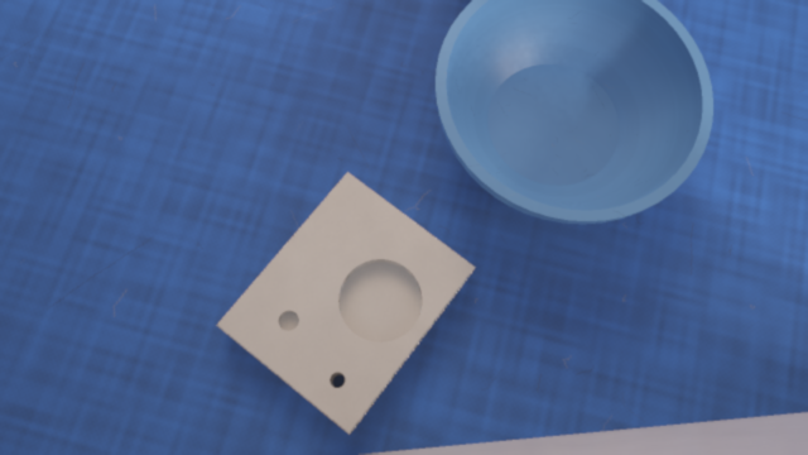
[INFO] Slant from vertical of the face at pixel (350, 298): 90°
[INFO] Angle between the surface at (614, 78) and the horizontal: 40°
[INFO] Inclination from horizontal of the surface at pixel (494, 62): 43°
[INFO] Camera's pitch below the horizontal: 74°
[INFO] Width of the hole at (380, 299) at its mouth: 3 cm
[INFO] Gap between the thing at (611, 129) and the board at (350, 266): 3 cm
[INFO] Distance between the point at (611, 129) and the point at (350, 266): 13 cm
